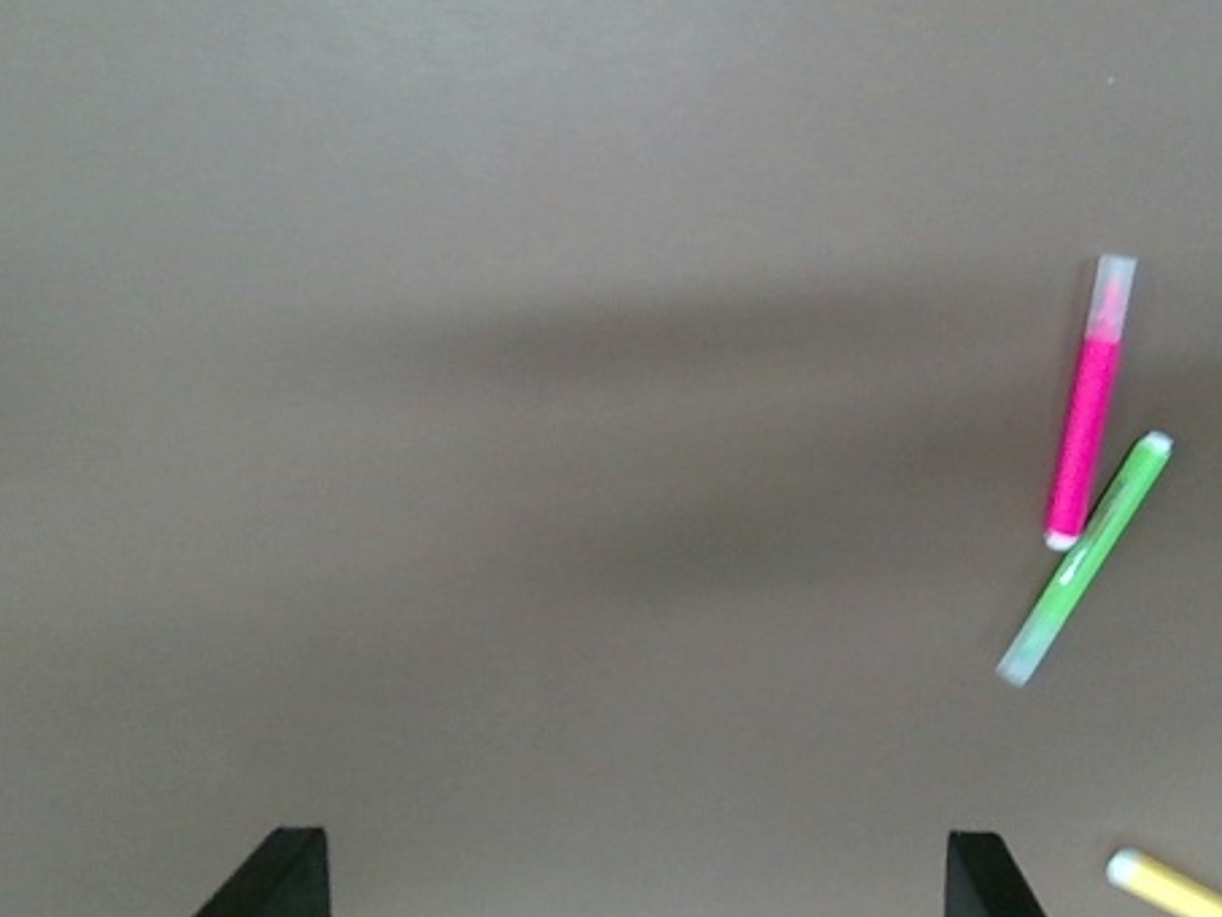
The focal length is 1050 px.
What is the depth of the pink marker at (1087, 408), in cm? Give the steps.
True size ≈ 13.0 cm
Edges: (1060, 547), (1118, 256)
Apparent size = √((1118 - 1060)² + (547 - 256)²) = 297 px
Distance = focal length × true size / apparent size = 1050 × 13.0 / 297 = 46.0 cm
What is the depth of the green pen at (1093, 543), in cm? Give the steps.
True size ≈ 13.5 cm
Edges: (1006, 680), (1163, 434)
Apparent size = √((1163 - 1006)² + (680 - 434)²) = 292 px
Distance = focal length × true size / apparent size = 1050 × 13.5 / 292 = 48.5 cm
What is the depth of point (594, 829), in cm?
50.1
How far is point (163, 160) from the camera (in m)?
0.39
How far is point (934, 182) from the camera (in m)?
0.42
